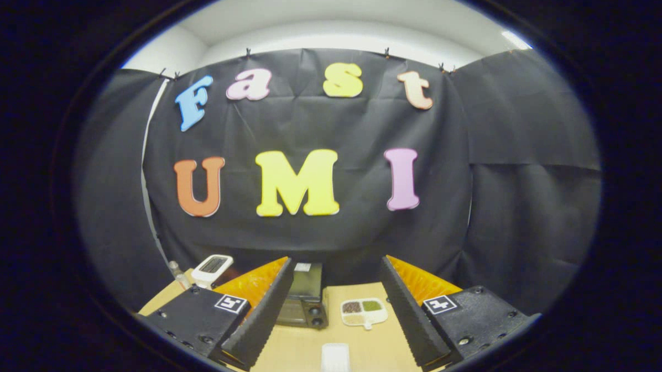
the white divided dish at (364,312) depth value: 45.6 centimeters
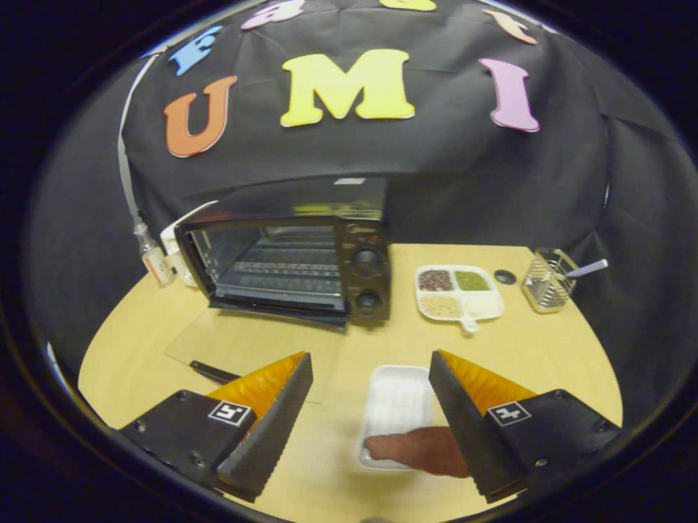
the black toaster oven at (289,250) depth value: 49.0 centimeters
